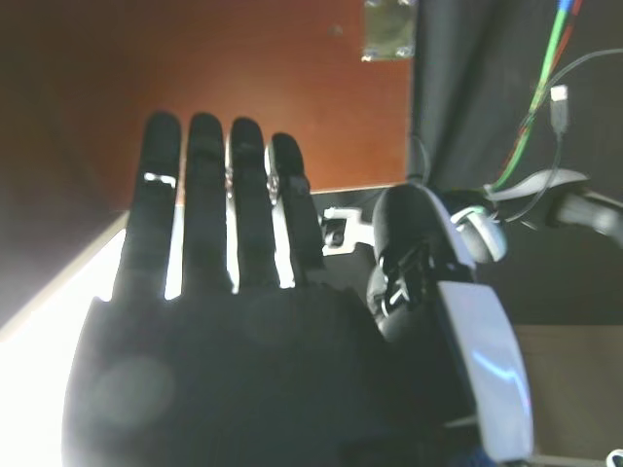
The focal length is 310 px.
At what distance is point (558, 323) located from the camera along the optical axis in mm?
986

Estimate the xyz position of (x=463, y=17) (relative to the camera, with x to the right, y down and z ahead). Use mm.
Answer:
(294, -455, 577)

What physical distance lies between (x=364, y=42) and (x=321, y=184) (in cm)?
10.7

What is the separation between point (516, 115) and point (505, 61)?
0.12 meters

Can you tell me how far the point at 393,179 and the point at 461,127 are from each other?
1.818 ft

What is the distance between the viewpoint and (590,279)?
88.0 centimetres

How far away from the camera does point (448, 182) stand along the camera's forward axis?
0.78m

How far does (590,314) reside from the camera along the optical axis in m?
0.96

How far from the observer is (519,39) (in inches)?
23.41

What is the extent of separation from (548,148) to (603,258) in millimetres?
417

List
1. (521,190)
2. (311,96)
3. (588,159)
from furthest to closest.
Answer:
(588,159) > (521,190) > (311,96)

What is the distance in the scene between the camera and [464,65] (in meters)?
0.62

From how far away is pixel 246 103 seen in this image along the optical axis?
22.8cm

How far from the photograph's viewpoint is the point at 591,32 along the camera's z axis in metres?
0.56

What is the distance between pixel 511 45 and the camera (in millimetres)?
601

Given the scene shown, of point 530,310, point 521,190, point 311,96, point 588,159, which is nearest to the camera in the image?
point 311,96

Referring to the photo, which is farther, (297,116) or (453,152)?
(453,152)

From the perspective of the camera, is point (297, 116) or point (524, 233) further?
point (524, 233)

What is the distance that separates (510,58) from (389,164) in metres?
0.59

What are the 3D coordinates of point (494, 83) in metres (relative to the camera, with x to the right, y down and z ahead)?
(0.388, -0.358, 0.639)

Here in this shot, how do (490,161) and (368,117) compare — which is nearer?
(368,117)

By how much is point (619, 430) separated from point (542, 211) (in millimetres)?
1858

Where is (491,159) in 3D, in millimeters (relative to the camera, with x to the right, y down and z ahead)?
(430, -222, 736)
